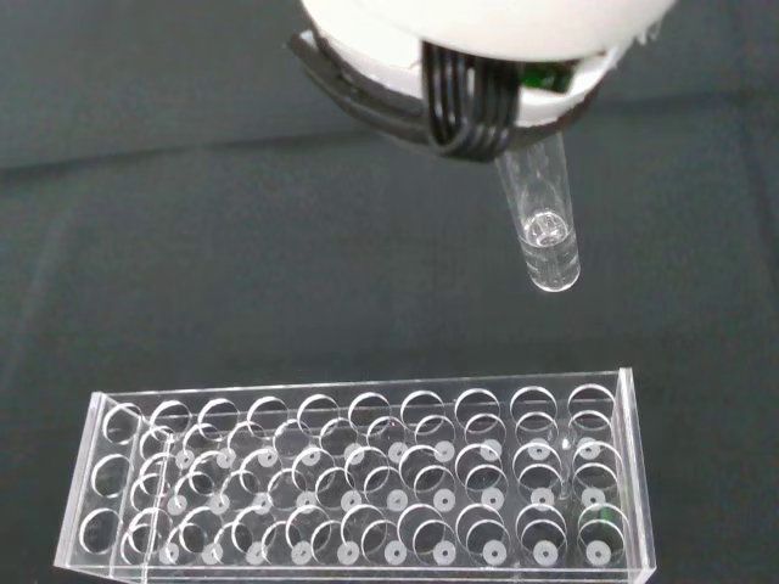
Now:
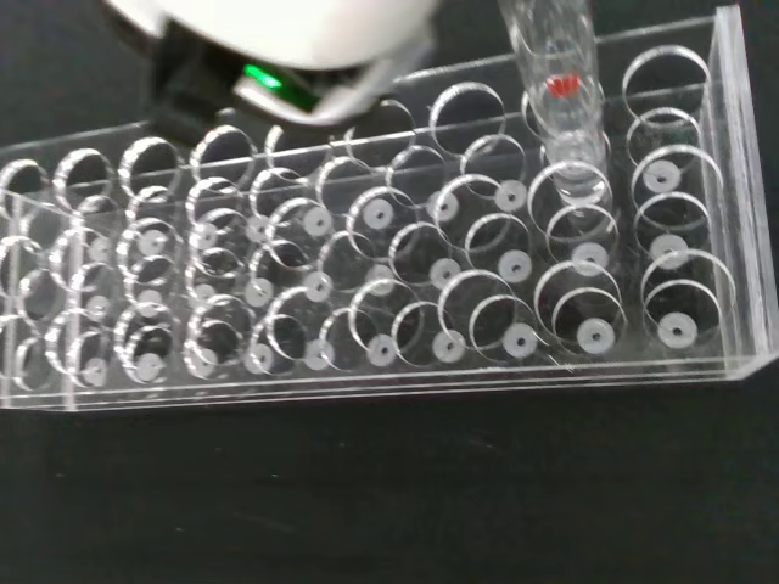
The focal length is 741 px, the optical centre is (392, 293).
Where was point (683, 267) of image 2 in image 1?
[602, 511]
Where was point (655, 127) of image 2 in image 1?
[585, 418]
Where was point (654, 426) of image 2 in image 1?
out of view
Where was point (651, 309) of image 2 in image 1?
[583, 536]
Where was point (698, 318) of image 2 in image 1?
[611, 544]
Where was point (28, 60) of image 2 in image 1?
[146, 312]
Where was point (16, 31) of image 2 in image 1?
[138, 290]
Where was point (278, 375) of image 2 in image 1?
[318, 565]
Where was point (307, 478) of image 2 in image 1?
out of view
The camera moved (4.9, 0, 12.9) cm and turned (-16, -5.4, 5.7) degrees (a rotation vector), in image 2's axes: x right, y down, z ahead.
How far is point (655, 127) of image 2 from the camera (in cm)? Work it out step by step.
In image 1: (585, 418)
Lens distortion: small
Without the rotation = (585, 418) rotated by (16, 5.4, -5.7) degrees = (662, 186)
Disparity in y = 186 - 127 = 59 px
Pixels from centre = 186 - 293 = -107 px
Depth = (focal length * move down - pixels from centre * move ahead) / disparity = (741 * 0 - (-107) * 12.9) / 59 = (0 - (-1380.3)) / 59 = 1380.3 / 59 = 23.4 cm
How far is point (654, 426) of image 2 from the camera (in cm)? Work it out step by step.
In image 1: out of view, so can't triangulate
Estimated depth ~ 23.0 cm
